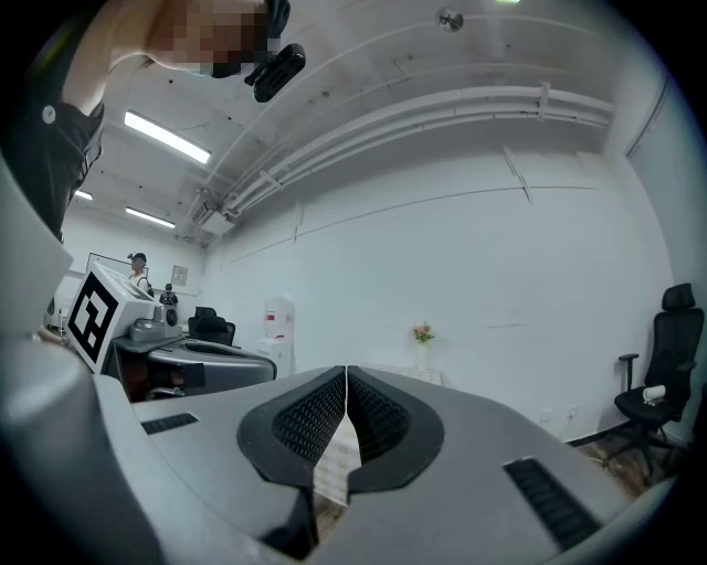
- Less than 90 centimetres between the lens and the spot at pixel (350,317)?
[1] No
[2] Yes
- 1
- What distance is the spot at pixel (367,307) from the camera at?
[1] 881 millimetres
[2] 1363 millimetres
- 2
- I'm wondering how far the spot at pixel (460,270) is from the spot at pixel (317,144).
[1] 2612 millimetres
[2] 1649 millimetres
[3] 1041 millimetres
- 2
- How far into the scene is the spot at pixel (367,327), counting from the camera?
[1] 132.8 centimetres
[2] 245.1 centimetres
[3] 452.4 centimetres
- 1
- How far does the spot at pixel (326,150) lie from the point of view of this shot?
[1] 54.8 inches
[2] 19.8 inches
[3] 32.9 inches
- 1
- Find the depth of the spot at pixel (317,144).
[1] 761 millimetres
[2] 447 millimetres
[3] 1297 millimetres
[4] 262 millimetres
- 3
